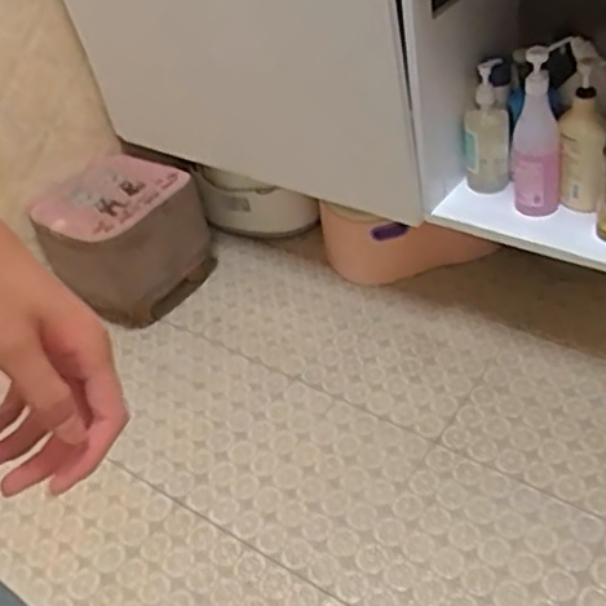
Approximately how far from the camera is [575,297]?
1410 mm

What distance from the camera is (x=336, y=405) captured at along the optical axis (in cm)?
137.5

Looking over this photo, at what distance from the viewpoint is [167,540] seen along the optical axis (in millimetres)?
1239

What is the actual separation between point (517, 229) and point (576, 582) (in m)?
0.528

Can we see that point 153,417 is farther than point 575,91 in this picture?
Yes

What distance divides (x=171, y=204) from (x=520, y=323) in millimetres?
746

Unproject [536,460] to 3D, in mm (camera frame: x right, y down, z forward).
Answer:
(380, 256, 1204)

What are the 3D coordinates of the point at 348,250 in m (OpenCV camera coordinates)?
(0.105, -0.122, 1.733)

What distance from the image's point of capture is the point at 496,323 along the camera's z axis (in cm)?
146.1

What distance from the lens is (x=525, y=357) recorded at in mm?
1365

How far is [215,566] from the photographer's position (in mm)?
1175

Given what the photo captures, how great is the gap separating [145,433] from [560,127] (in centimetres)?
89.2

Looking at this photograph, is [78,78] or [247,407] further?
[78,78]

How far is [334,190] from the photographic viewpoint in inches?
51.72

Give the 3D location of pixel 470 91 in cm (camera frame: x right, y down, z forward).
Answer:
(27.0, -34.2, 119.3)

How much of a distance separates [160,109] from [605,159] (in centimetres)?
85.8

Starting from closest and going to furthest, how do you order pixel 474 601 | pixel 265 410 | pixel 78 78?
pixel 474 601, pixel 265 410, pixel 78 78

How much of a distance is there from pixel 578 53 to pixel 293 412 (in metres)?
0.773

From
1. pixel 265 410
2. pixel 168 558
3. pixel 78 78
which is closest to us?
pixel 168 558

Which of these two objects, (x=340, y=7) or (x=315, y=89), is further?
(x=315, y=89)

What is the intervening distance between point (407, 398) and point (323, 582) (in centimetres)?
36.6

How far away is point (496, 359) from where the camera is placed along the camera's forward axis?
4.511ft

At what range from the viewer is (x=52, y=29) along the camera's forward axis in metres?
1.494
